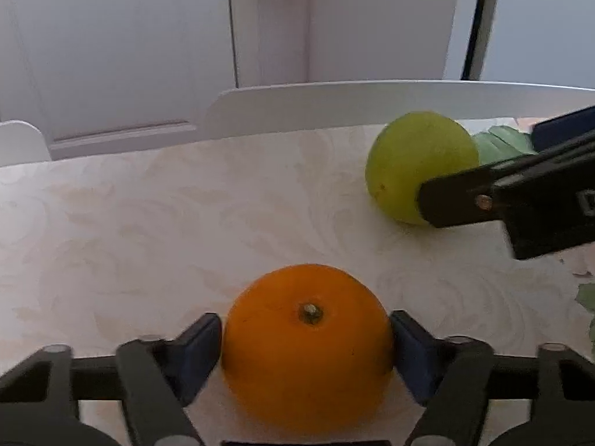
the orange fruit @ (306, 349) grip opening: 5.2 centimeters
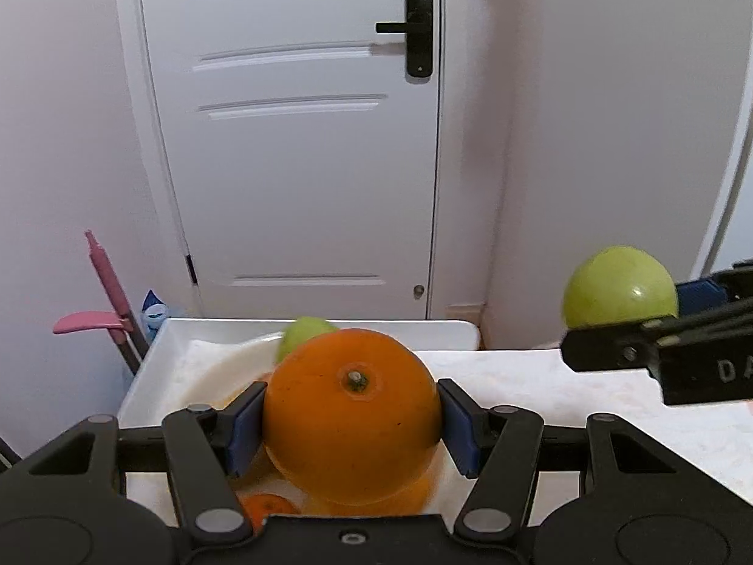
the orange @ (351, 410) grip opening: 5.1 centimeters
